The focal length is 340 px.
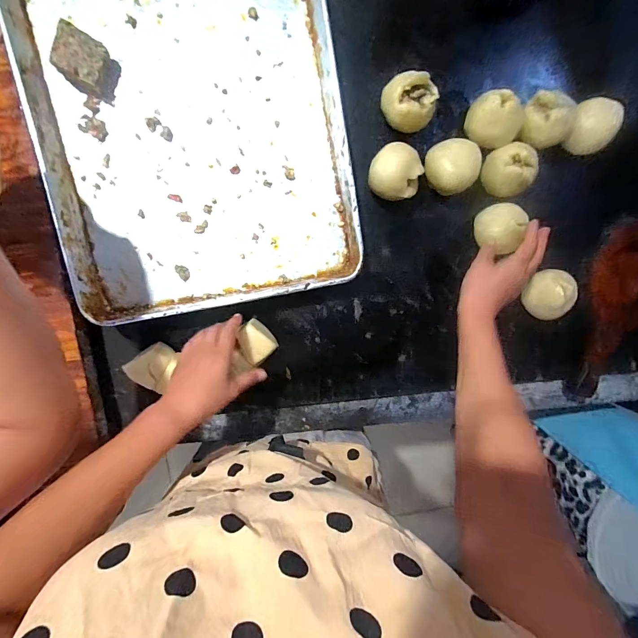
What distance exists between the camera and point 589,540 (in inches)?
24.30

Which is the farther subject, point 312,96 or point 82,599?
point 312,96

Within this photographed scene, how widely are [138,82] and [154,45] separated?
5.4 cm

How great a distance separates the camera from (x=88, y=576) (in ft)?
0.705

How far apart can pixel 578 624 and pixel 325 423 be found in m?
0.403

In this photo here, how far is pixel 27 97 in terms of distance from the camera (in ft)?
1.435

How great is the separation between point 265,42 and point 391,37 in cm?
18.5

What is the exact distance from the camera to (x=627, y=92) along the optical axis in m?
0.533

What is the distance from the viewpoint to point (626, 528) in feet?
1.843

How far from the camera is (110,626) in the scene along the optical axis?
187 millimetres

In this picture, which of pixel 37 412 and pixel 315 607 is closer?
pixel 315 607

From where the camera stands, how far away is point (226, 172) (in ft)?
1.664

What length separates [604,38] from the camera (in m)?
0.514

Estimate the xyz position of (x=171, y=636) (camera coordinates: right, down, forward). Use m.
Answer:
(-0.081, 0.174, 0.187)

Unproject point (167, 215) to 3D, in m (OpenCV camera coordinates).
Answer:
(-0.224, -0.152, 0.505)

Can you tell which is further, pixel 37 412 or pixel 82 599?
pixel 37 412

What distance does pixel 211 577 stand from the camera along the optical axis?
0.733ft

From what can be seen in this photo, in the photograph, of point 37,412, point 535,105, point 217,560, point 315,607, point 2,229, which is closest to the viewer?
point 315,607

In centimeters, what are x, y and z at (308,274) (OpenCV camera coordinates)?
(-1.7, -6.9, 53.2)

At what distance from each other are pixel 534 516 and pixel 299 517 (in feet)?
0.621

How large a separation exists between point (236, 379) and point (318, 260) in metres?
0.220

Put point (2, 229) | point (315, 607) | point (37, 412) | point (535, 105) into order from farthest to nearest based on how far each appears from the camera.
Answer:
point (535, 105) > point (2, 229) > point (37, 412) > point (315, 607)

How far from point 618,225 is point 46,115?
2.776ft
